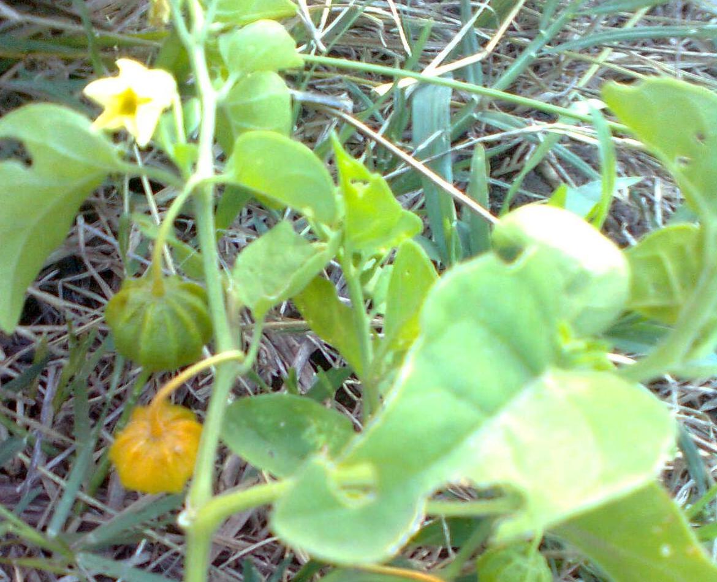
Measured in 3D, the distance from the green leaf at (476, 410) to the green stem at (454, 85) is 18 cm.
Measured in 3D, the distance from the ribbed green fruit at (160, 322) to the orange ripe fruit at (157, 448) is 3 cm.
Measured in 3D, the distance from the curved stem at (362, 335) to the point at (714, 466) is 15 cm.
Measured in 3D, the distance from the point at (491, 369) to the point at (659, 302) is 6 cm.
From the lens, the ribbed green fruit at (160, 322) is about 25 cm away.
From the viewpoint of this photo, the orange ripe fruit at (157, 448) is 24 cm away.
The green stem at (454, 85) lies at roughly 35 cm from the camera.
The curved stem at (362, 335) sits 26 cm from the camera.
